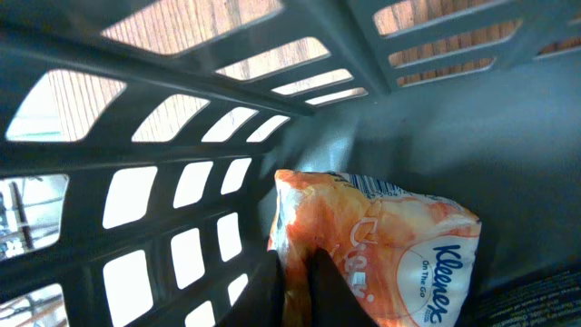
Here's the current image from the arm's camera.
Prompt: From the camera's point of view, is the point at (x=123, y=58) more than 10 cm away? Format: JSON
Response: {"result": false}

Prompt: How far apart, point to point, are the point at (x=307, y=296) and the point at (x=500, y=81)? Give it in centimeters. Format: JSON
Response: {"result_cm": 13.0}

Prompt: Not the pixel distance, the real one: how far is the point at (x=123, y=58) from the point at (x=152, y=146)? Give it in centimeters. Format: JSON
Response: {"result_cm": 4.8}

